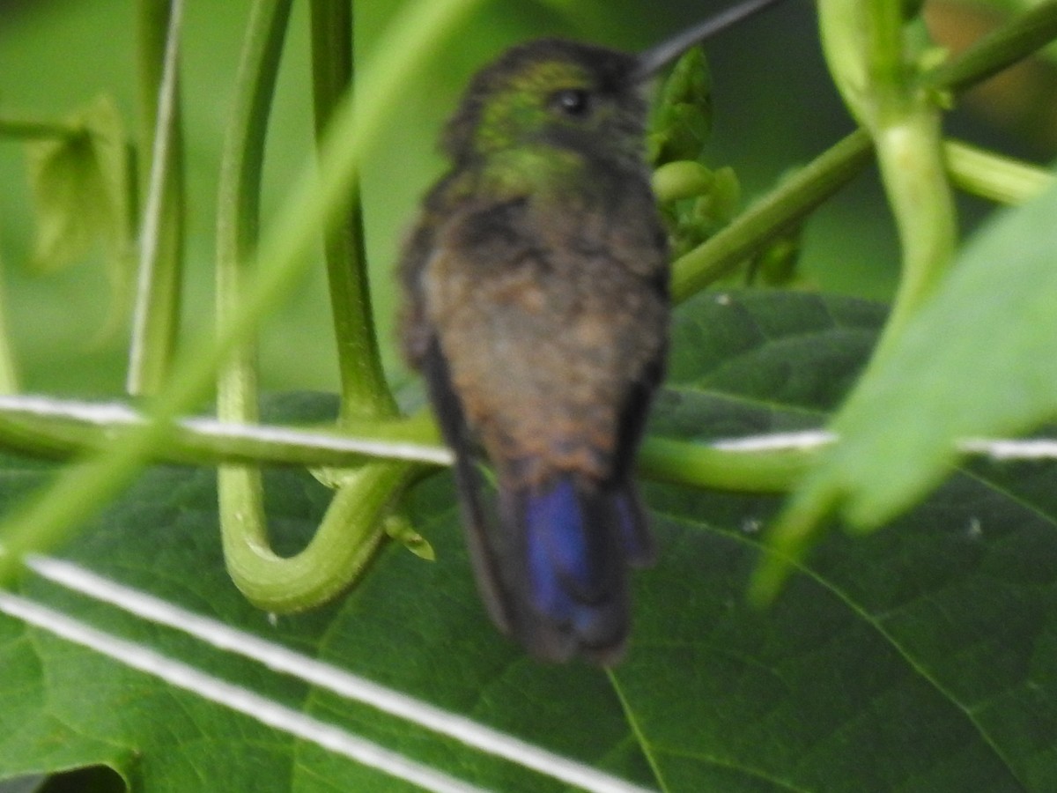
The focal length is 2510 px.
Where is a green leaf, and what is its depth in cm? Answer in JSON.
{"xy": [85, 194], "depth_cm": 32.7}
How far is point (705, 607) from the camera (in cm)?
28.0
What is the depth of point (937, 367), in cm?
15.1
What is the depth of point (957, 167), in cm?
21.9
